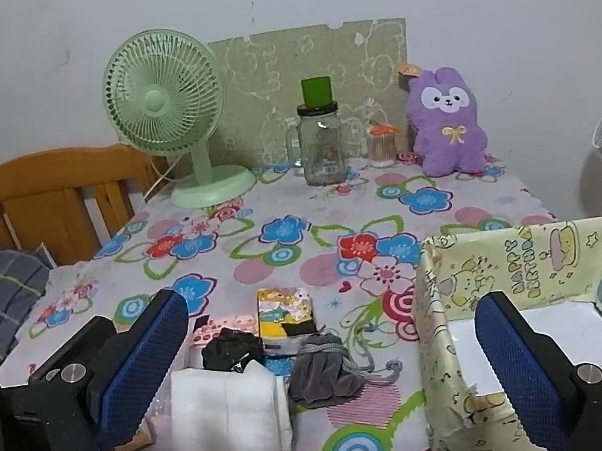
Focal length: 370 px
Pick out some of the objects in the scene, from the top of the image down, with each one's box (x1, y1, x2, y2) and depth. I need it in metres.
green electric fan: [104, 30, 256, 208], 0.515 m
purple plush toy: [406, 67, 488, 176], 0.637 m
glass jar: [297, 102, 348, 186], 0.646 m
yellow small box: [257, 288, 316, 340], 0.327 m

